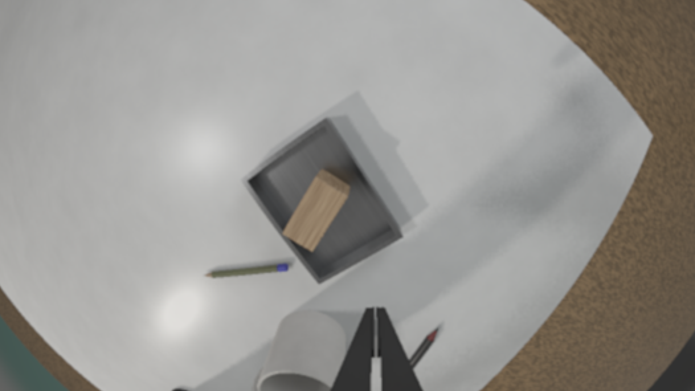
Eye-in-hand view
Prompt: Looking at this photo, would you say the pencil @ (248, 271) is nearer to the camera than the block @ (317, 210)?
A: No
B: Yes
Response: A

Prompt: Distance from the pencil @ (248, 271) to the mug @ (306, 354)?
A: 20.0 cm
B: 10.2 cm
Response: B

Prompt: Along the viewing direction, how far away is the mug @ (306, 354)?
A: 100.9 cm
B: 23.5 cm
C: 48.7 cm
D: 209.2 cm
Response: B

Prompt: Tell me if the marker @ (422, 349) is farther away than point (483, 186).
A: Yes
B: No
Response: A

